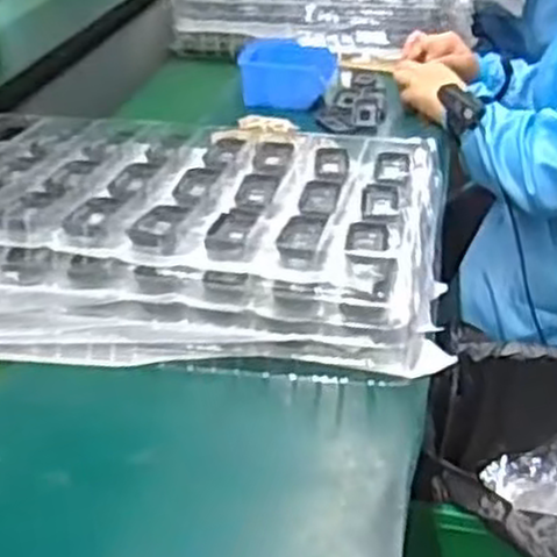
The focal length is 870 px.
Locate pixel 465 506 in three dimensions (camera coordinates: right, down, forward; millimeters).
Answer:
(169, 206, 760)

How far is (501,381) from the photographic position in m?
1.03

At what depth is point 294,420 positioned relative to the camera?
0.70 metres

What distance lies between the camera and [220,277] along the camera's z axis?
0.75 metres

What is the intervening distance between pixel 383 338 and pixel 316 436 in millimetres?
106

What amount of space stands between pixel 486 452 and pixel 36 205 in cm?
60.1

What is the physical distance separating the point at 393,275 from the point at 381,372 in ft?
0.28

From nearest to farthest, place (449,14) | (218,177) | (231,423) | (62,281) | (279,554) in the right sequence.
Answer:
(279,554) → (231,423) → (62,281) → (218,177) → (449,14)

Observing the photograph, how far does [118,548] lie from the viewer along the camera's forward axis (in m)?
0.58

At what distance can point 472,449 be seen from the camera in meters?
1.06

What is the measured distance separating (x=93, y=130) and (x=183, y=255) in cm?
31.0

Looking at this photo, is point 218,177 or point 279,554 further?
point 218,177

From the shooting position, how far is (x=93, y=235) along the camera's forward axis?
2.529 feet

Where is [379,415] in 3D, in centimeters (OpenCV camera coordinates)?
(8.2, 11.1, 69.6)

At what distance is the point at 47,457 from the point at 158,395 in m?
0.10

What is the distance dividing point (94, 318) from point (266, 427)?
0.592ft

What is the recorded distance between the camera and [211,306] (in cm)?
74.4

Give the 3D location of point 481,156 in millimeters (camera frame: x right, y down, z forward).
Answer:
(274, -162, 1181)

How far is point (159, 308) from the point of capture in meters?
0.76

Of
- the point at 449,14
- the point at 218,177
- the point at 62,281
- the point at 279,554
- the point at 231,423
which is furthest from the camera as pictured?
the point at 449,14

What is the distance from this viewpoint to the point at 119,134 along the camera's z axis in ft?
3.26

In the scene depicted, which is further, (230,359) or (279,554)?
(230,359)

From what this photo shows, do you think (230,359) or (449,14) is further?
(449,14)
